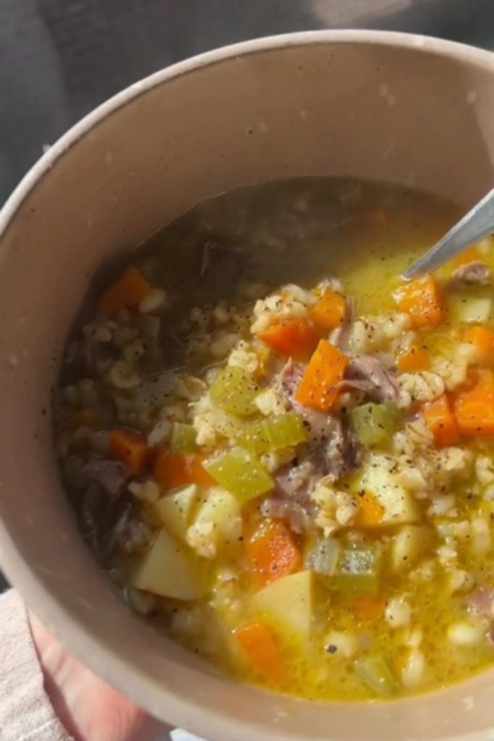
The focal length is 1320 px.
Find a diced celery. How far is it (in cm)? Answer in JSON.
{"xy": [273, 433], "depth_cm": 32.1}
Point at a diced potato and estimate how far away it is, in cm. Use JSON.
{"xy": [388, 490], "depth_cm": 31.6}
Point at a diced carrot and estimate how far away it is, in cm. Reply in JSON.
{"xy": [322, 378], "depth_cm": 32.7}
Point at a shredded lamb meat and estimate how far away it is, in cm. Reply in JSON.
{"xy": [320, 444], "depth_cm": 32.3}
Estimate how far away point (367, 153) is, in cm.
35.8
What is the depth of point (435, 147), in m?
0.351
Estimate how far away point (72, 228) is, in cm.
32.6
